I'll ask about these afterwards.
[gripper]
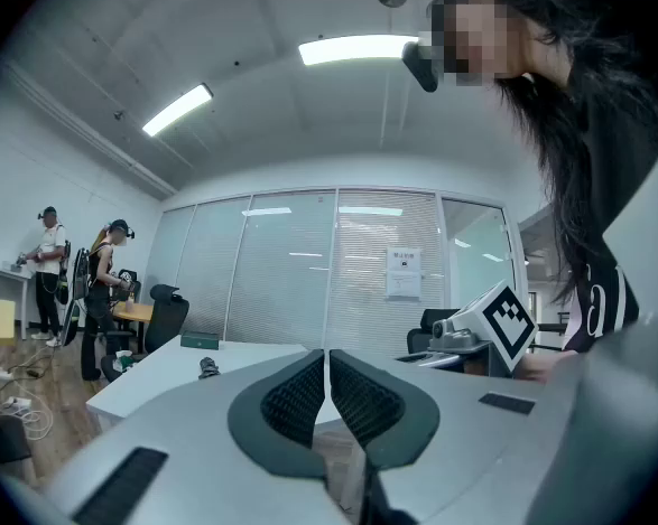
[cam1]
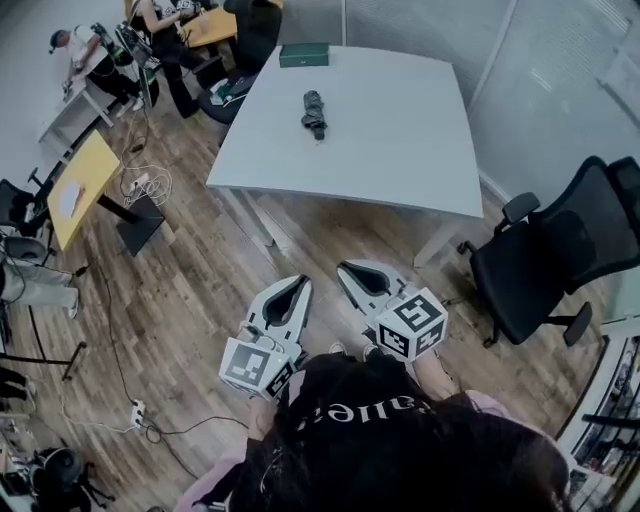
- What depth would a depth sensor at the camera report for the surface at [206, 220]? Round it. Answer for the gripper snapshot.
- Looks like 7 ft.
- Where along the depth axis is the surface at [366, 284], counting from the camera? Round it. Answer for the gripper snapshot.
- I'd say 5 ft.
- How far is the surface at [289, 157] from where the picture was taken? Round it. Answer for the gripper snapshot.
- Somewhere near 7 ft.
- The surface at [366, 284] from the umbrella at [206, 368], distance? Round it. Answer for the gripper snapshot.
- Around 4 ft, point to point.
